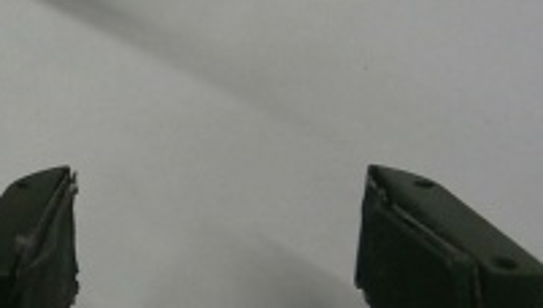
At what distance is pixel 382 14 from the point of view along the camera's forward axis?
174mm

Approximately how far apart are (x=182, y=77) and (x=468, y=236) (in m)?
0.098

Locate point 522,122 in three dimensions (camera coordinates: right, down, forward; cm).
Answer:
(5.9, -0.7, 15.4)

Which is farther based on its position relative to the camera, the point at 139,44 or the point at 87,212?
the point at 139,44

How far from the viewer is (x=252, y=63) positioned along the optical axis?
0.162 meters

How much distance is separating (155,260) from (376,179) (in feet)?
0.182

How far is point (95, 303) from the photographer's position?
0.121 metres

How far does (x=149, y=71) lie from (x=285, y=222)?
58 millimetres

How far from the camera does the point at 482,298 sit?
72mm

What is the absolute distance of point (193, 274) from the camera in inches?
5.00

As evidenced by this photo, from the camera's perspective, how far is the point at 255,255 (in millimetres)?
130

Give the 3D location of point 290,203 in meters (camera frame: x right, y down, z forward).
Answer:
(0.004, 0.012, 0.138)

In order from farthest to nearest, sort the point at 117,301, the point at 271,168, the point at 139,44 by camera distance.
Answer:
the point at 139,44
the point at 271,168
the point at 117,301

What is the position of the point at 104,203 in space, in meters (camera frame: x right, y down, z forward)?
(-0.040, 0.012, 0.135)

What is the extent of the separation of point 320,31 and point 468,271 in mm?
108

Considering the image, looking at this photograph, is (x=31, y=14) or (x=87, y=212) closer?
(x=87, y=212)

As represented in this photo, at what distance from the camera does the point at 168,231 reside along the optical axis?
13.2 cm

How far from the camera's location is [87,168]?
0.462 feet

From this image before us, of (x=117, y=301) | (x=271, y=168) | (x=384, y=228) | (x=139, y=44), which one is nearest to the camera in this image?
(x=384, y=228)

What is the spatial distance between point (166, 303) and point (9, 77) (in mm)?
82

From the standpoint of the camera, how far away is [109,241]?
130 millimetres

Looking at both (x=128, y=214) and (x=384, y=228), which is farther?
(x=128, y=214)

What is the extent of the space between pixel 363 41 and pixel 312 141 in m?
0.037
